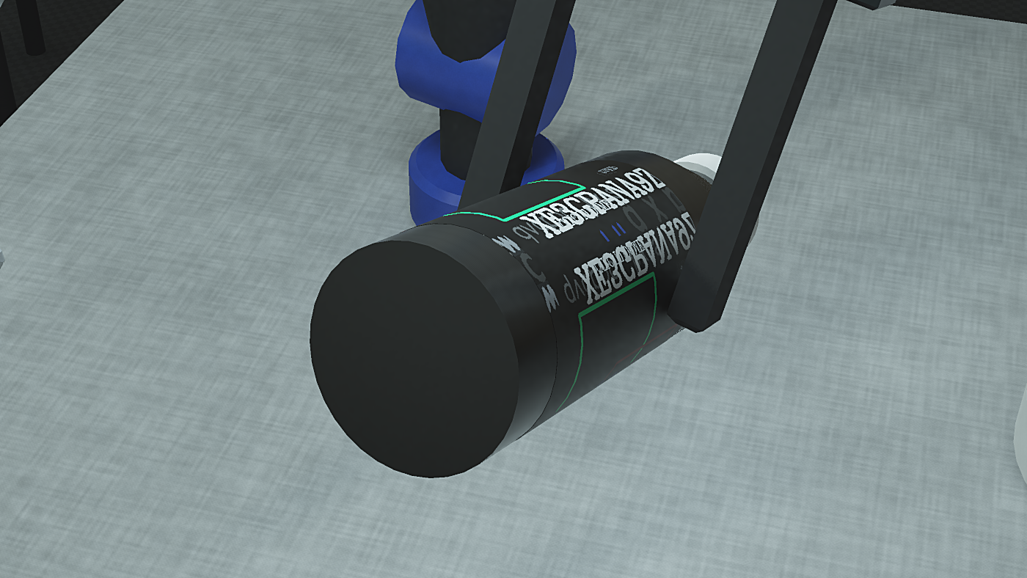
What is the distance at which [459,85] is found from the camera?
769mm

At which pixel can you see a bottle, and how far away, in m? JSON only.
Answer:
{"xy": [505, 309], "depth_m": 0.289}

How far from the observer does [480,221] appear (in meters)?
0.310

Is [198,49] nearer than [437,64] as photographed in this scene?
No

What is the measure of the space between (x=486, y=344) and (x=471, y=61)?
48.5 centimetres

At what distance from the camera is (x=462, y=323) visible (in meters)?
0.293

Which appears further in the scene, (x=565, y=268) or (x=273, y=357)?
(x=273, y=357)

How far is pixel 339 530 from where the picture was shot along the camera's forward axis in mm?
672

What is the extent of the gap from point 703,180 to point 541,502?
31.9cm

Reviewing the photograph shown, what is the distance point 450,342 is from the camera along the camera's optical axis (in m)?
0.295

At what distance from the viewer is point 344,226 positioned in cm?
84.0

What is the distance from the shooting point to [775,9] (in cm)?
32.1

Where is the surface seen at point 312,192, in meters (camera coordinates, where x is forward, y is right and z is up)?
(0.863, -0.108, 0.052)

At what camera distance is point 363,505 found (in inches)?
26.90

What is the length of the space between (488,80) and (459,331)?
1.566 ft

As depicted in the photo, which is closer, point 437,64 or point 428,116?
point 437,64

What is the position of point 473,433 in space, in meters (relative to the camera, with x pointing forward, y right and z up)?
(0.298, -0.007, -0.027)

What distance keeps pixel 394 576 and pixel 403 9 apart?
1.554 feet
